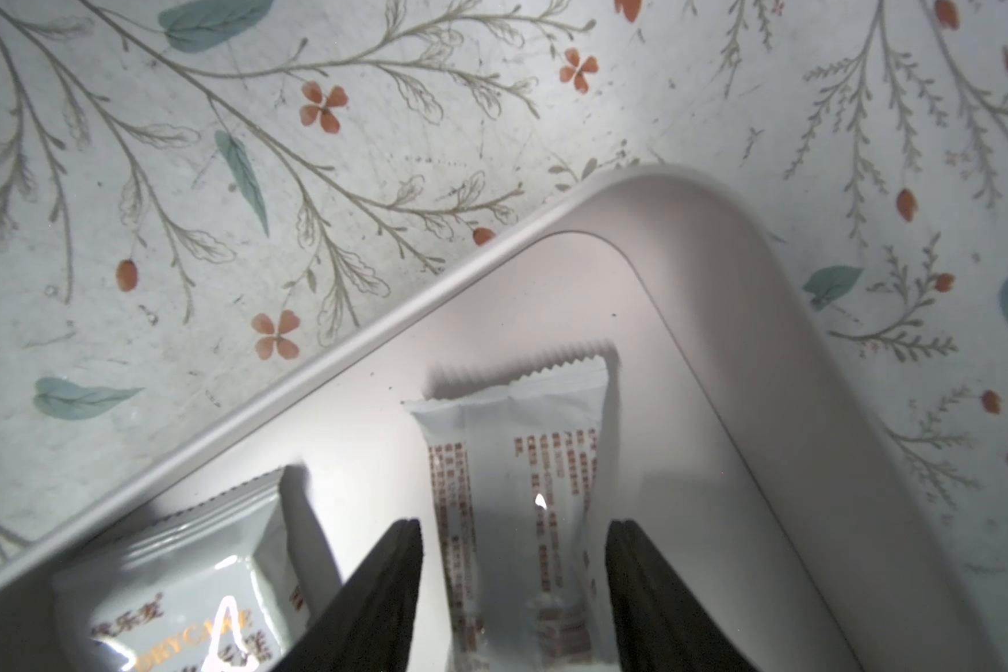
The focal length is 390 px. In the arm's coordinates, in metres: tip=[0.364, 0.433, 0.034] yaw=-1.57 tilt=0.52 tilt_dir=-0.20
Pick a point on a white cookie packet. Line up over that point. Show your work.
White cookie packet: pixel (521, 458)
Spot straight below the gripper: (519, 531)
Offset right in the picture ~ 0.001 m
Offset up in the picture ~ 0.017 m
Picture right, in the arm's axes = (cos(yaw), sin(yaw)) = (cos(-1.57), sin(-1.57)) = (0.001, -1.000)
Picture up, in the arm's axes = (-sin(yaw), cos(yaw)) = (1.000, 0.001)
Move = offset right * picture right + offset up * picture up = 0.001 * (0.001, -1.000) + 0.017 * (1.000, 0.001) = (0.017, -0.001) m
Target = tip + move = (0.364, 0.433) + (0.017, -0.001) = (0.381, 0.432) m
Distance to move = sqrt(0.017**2 + (-0.001)**2) = 0.017 m
Lined up to begin with (within 0.02 m)? 0.017 < 0.02, so yes
